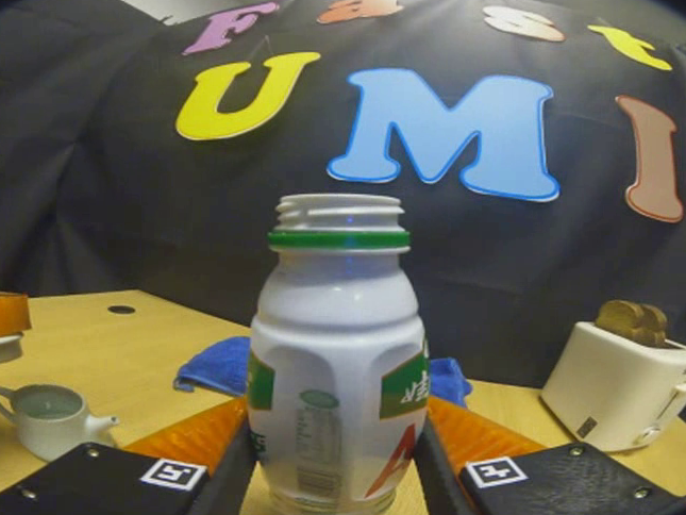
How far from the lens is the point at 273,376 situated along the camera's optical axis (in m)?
0.085

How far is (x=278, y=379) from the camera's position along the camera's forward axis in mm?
84

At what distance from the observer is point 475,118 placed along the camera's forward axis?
427 millimetres

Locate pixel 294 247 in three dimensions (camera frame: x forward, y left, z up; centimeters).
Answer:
(8.7, 1.3, 0.3)

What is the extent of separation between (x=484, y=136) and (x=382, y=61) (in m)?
0.246

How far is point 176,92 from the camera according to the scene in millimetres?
443

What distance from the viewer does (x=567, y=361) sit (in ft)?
1.035

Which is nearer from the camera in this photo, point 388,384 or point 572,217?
point 388,384

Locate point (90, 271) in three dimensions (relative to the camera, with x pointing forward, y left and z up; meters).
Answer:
(0.524, 0.532, -0.017)

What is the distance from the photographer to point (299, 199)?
9.0 centimetres

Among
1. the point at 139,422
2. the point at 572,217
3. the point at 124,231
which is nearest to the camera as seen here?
the point at 139,422

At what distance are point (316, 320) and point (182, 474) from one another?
61 mm

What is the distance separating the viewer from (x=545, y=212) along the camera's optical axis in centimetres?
39.9

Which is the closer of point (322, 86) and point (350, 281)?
point (350, 281)

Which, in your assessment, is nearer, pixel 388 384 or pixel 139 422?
pixel 388 384

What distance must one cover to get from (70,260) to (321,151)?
1.921 ft

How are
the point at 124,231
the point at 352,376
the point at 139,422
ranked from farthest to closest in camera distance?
the point at 124,231 → the point at 139,422 → the point at 352,376

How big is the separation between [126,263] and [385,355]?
2.089 feet

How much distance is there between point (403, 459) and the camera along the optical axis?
0.306 ft

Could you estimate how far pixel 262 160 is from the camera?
0.517 metres

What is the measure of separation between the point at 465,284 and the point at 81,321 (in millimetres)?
577

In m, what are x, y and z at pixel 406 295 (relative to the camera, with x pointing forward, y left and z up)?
(0.094, -0.019, -0.012)

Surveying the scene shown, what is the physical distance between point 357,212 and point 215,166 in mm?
507
